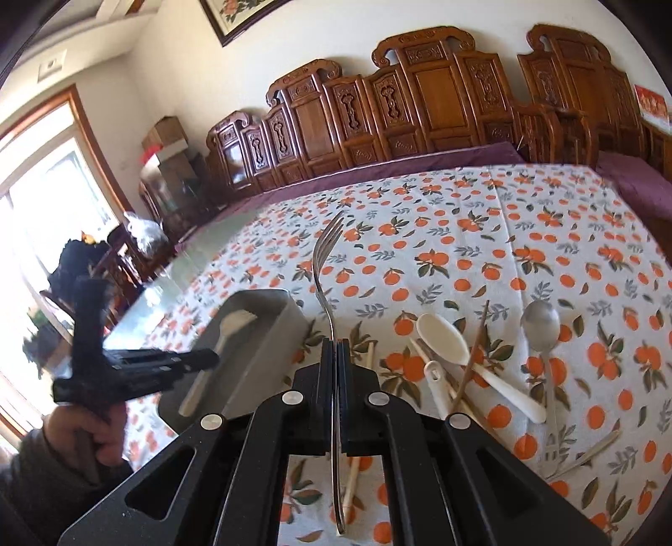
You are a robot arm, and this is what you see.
The spot at [308, 78] is at a depth of 43.1 inches.
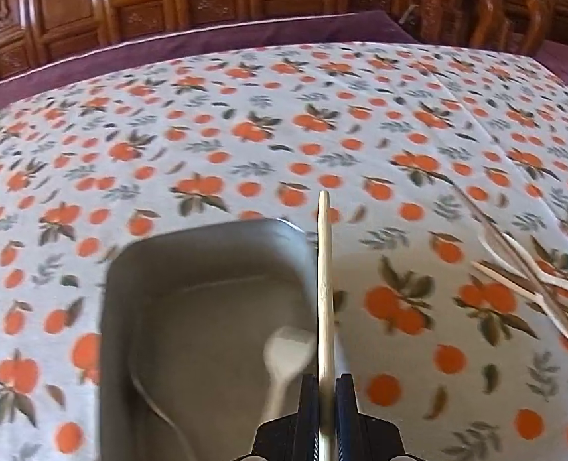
The spot at [123, 376] is at a depth of 8.1 inches.
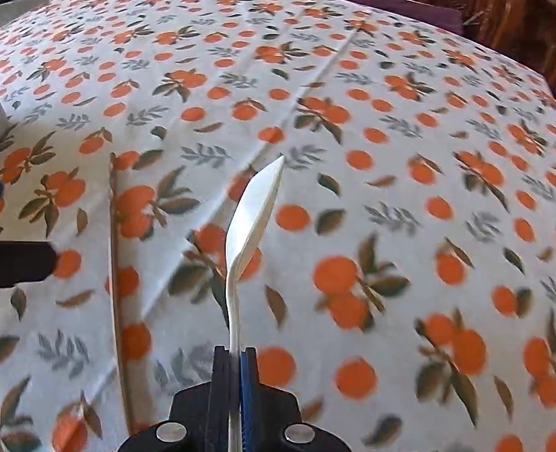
The spot at [517, 217] is at a depth of 9.7 inches.
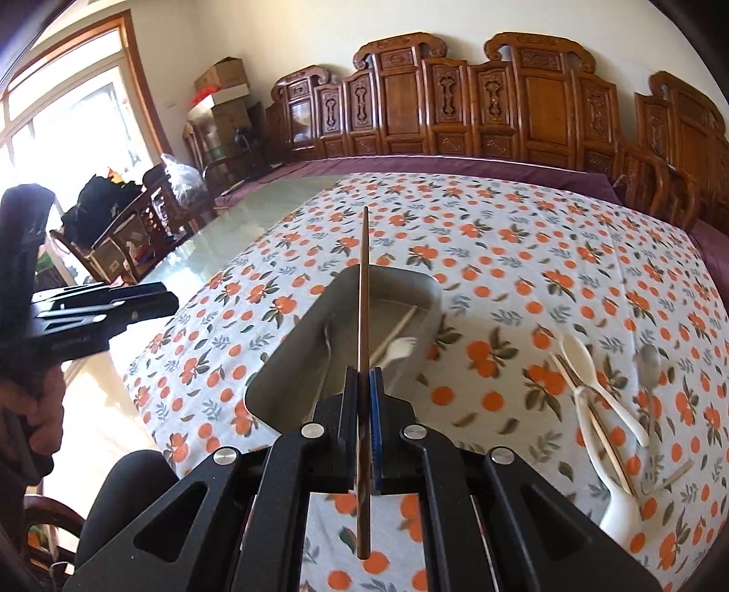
The spot at [438, 242] is at a depth of 16.9 inches.
